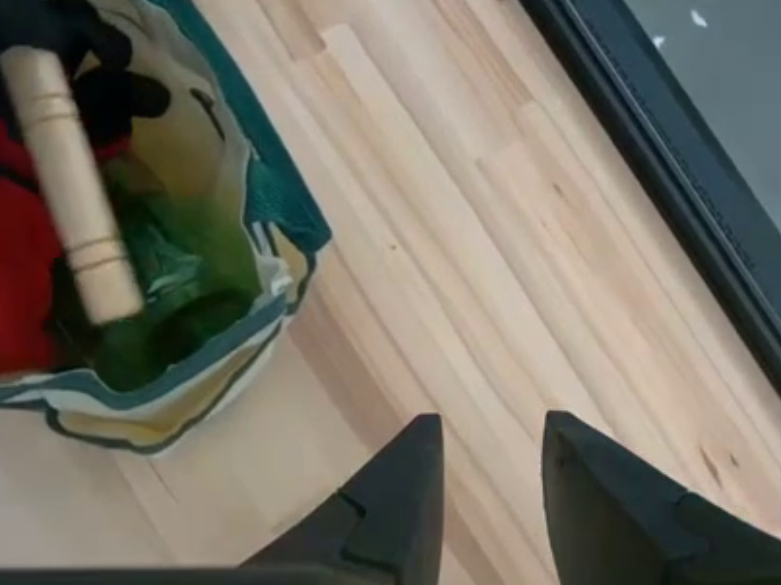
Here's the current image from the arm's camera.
Relative to the gripper's fingertips, the wooden handle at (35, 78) is positioned 5.9 inches left, 2.4 inches up and 5.4 inches forward.
